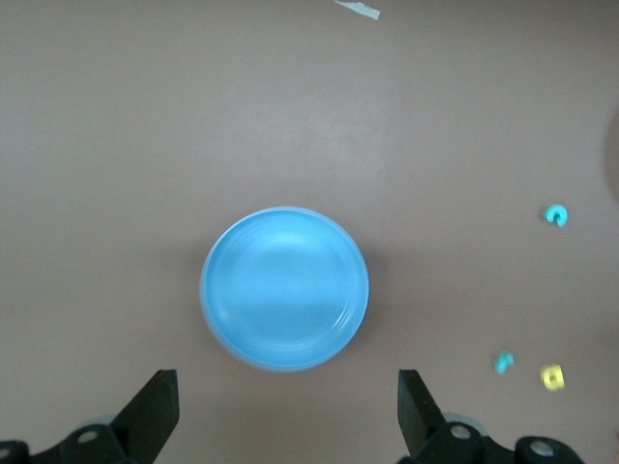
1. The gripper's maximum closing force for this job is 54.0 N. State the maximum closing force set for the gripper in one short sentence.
The maximum closing force is 54.0 N.
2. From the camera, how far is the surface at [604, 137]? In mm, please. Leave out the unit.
451
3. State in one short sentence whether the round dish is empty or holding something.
The round dish is empty.
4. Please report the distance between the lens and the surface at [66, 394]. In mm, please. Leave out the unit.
484
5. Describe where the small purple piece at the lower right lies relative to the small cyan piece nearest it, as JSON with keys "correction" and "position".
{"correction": "The small piece is yellow, not purple.", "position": "to the right of the nearest cyan piece"}
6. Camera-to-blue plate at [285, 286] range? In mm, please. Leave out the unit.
462
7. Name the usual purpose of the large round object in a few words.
Serving or holding food
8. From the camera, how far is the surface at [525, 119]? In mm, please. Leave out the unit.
447
